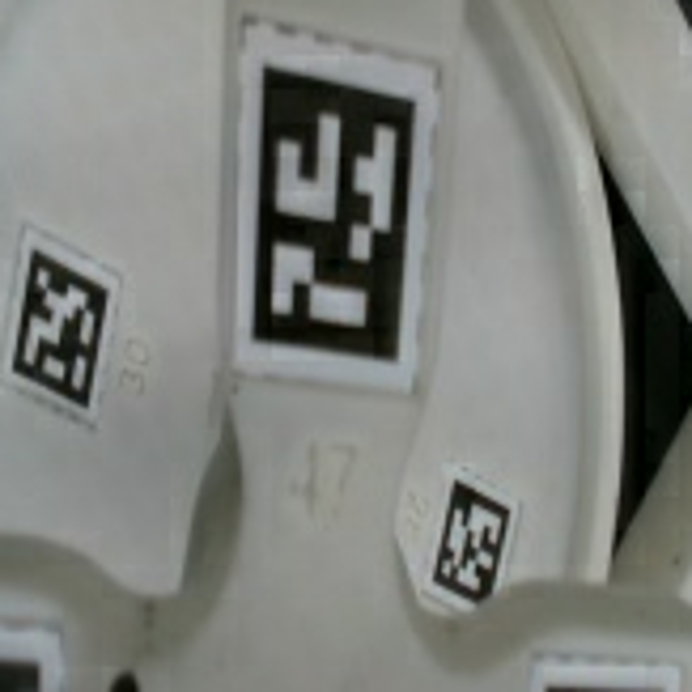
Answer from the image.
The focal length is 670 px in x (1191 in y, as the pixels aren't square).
**Question:** Guess how far the spot at pixel (x=278, y=14) is from the lens. Report lengths in cm. Answer in a sentence.
**Answer:** It's roughly 8.5 cm from the lens.

**Question:** how far is the spot at pixel (x=278, y=14) from the spot at pixel (x=214, y=239) in real life
Report lengths in cm. Tell me briefly.
**Answer:** 11.1 cm or so.

**Question:** Distance from camera: which is greater, the spot at pixel (x=329, y=87) or the spot at pixel (x=664, y=129)? Tell me briefly.
**Answer:** The spot at pixel (x=664, y=129), I'd say.

**Question:** How far does the camera sit from the spot at pixel (x=473, y=464) (cm)? Answer in a sentence.
**Answer:** The camera is 20.8 cm from the spot at pixel (x=473, y=464).

**Question:** What's nearer the camera in this picture, the spot at pixel (x=214, y=239) or the spot at pixel (x=256, y=681)? Answer in a sentence.
**Answer:** The closer one is the spot at pixel (x=256, y=681).

**Question:** Say the depth of the spot at pixel (x=116, y=549). Report lengths in cm. Tell me briefly.
**Answer:** Around 19.7 cm.

